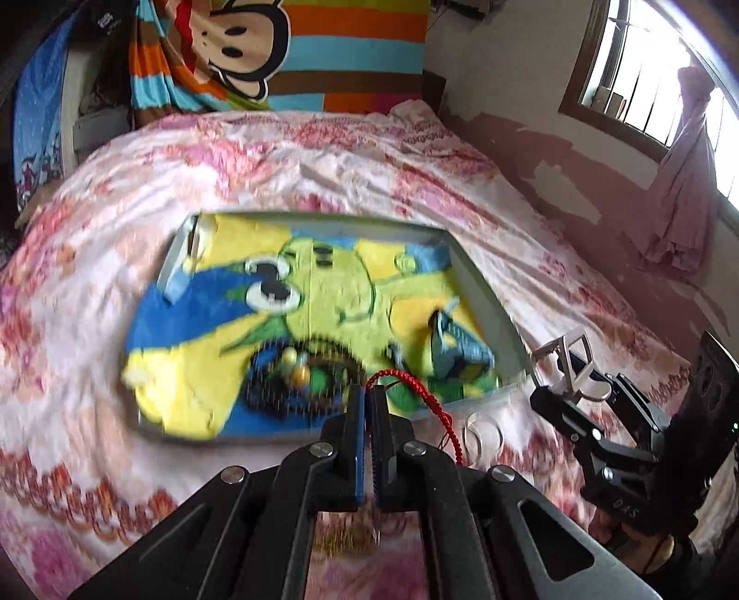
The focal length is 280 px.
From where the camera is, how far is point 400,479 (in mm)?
71

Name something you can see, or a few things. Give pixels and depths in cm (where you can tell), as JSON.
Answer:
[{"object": "bed", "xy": [370, 157], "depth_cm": 78.5}, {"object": "grey tray", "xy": [485, 296], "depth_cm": 32.5}, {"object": "red cord bracelet", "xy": [418, 393]}]

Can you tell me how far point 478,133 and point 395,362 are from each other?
1510 mm

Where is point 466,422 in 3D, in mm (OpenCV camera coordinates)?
(91, 91, 235)

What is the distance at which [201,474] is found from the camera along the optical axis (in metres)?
0.155

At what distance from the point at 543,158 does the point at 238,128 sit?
1195 mm

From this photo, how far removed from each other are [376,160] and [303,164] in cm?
30.9

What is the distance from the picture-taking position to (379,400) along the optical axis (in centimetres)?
11.1

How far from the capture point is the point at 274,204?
44.7cm

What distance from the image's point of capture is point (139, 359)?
0.518ft

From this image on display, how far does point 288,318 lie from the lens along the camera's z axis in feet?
0.848

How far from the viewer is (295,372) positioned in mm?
208

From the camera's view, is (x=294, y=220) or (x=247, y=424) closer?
(x=247, y=424)

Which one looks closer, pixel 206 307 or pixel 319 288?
pixel 206 307

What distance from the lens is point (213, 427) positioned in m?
0.178

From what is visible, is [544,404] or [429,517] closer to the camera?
[429,517]

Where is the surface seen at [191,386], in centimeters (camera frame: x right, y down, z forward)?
(-13.9, 5.1, 19.2)

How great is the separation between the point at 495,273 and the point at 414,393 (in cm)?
32.2
